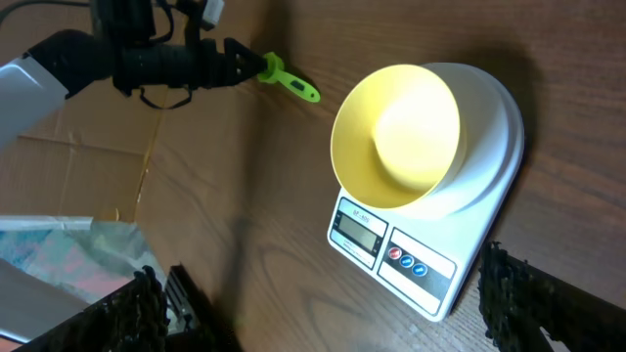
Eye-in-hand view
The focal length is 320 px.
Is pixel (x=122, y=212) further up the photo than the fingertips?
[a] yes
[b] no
[a] yes
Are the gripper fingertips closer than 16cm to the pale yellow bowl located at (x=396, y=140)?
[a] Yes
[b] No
[b] No
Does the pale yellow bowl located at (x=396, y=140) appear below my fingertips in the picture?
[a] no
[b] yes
[a] no
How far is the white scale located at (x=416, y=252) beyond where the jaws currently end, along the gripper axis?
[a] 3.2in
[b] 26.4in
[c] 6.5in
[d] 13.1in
[c] 6.5in
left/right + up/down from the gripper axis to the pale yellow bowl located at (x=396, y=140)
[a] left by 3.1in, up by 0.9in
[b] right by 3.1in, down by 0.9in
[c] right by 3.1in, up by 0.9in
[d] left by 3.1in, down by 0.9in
[b] right by 3.1in, down by 0.9in
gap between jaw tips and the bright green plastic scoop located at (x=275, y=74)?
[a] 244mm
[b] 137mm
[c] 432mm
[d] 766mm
[c] 432mm
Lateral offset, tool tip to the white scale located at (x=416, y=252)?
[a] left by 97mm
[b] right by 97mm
[b] right by 97mm
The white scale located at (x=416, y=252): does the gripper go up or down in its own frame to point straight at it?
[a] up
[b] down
[b] down
